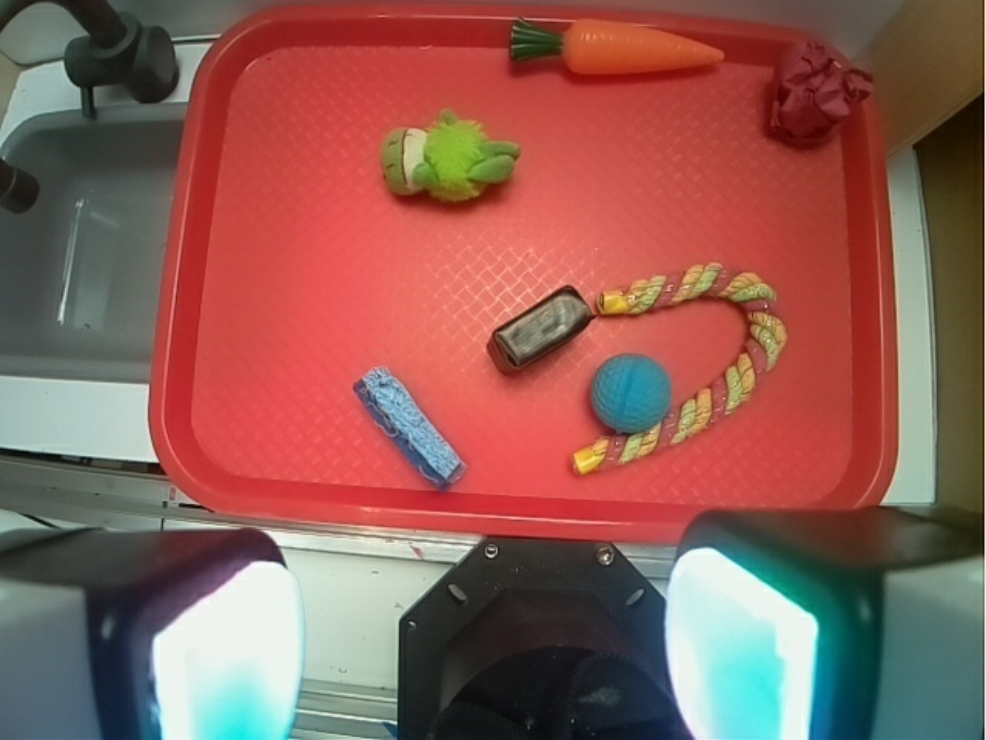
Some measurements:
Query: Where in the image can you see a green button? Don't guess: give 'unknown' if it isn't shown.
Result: unknown
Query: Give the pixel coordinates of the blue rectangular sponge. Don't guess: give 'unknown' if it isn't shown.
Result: (410, 426)
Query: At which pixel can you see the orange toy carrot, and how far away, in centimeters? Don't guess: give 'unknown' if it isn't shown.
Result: (633, 50), 28.1 cm
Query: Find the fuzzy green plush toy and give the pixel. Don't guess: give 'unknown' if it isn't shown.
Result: (449, 158)
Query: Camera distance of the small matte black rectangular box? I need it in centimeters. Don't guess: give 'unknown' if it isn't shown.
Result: around 24.5 cm
